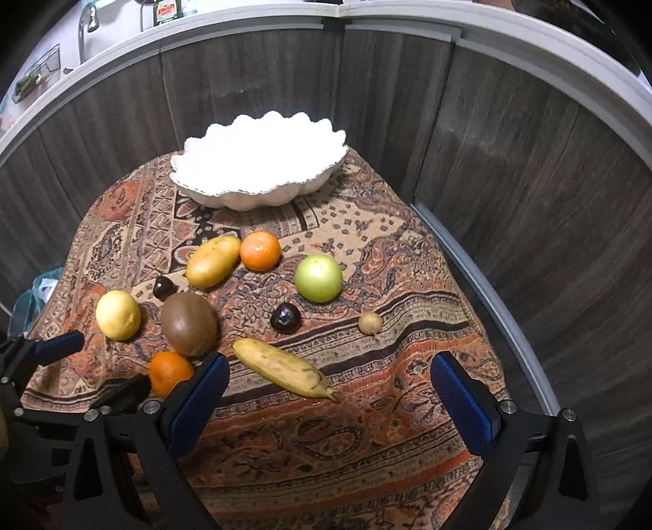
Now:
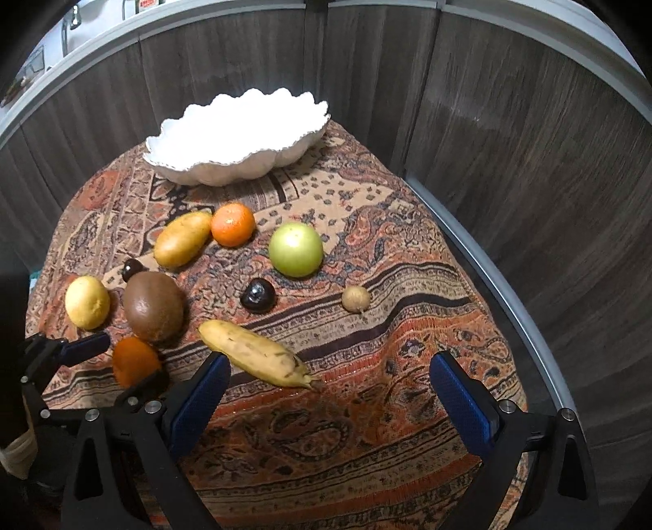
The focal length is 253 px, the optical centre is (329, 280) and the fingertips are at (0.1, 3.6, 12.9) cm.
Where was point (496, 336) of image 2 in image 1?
[490, 357]
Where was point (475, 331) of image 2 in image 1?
[471, 352]
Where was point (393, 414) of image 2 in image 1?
[400, 420]
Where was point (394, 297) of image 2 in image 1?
[403, 323]
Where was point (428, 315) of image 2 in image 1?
[431, 339]
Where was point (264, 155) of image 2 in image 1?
[289, 187]
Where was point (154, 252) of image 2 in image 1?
[185, 272]
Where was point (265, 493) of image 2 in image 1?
[286, 488]
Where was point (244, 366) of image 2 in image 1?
[275, 379]
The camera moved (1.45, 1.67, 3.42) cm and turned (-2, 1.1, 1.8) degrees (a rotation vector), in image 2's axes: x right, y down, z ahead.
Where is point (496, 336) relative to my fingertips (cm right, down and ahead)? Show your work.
In image 1: (490, 357)
Lens distortion: too large to triangulate
Depth by eye ≈ 19.4 cm
Right of the camera ≈ 15.5 cm
Down from the camera ≈ 5.3 cm
From the fingertips = (right, down, depth) - fingertips = (15.5, 5.3, 19.4) - (0.1, 3.6, 12.9) = (15.4, 1.7, 6.5) cm
Between the fingers? no
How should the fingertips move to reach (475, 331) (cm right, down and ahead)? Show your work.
In image 1: (471, 352)
Lens distortion: too large to triangulate
Depth by eye ≈ 19.7 cm
Right of the camera ≈ 13.1 cm
Down from the camera ≈ 4.6 cm
From the fingertips = (right, down, depth) - fingertips = (13.1, 4.6, 19.7) - (0.1, 3.6, 12.9) = (13.0, 1.0, 6.8) cm
Between the fingers? no
